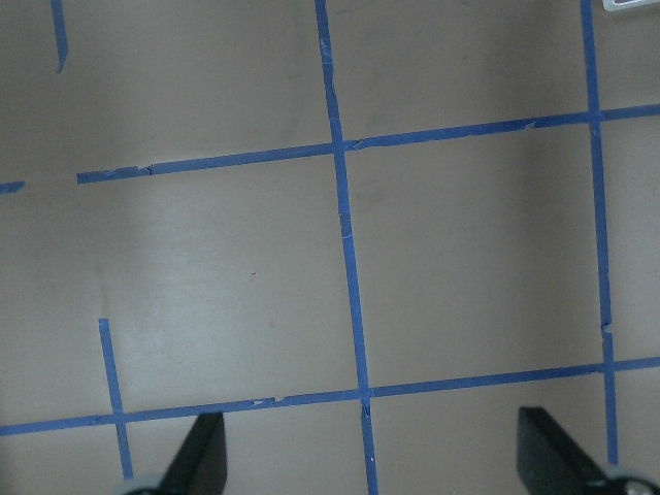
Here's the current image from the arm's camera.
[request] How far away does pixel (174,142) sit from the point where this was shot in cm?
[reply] 45 cm
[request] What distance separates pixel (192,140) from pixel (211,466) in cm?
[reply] 37 cm
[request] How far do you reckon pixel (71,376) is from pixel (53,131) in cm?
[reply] 24 cm
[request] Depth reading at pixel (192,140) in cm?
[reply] 45 cm
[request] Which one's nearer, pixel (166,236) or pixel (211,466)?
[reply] Pixel (211,466)
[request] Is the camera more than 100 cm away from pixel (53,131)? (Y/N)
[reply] N
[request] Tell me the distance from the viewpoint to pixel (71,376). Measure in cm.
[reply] 47 cm
